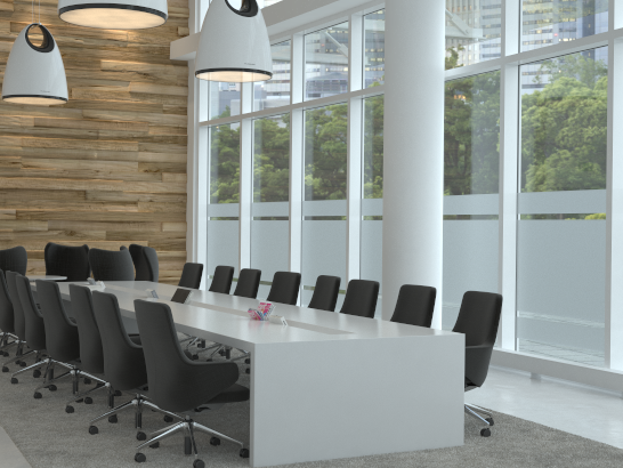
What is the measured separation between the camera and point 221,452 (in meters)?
6.31

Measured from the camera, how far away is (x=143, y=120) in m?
17.2

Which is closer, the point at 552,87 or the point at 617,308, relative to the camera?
the point at 617,308

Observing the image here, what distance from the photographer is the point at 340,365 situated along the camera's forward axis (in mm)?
6179

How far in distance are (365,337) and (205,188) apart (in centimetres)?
1135

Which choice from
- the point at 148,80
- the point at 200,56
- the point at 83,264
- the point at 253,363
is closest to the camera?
the point at 253,363

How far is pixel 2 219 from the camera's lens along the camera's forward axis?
1620 centimetres

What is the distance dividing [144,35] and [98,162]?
2.31 metres

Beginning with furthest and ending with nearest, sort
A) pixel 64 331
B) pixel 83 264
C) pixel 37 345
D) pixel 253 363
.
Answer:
pixel 83 264 → pixel 37 345 → pixel 64 331 → pixel 253 363

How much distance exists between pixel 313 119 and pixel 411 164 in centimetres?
382

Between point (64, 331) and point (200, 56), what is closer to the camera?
point (64, 331)

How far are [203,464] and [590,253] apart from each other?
5021mm

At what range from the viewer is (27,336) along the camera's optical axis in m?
8.81

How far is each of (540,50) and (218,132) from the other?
8.05 m

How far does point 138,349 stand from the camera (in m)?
6.63

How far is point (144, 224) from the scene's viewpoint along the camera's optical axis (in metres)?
17.2

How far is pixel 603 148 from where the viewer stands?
9398 mm

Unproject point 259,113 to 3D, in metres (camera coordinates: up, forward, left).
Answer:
(1.85, 15.50, 0.80)

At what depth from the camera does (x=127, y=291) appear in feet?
35.7

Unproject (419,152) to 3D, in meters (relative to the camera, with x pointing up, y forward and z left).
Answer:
(0.88, 10.88, -1.15)

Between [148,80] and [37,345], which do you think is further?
[148,80]

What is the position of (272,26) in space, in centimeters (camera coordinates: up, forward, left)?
(297, 1450, 57)

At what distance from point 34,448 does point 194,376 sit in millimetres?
1258
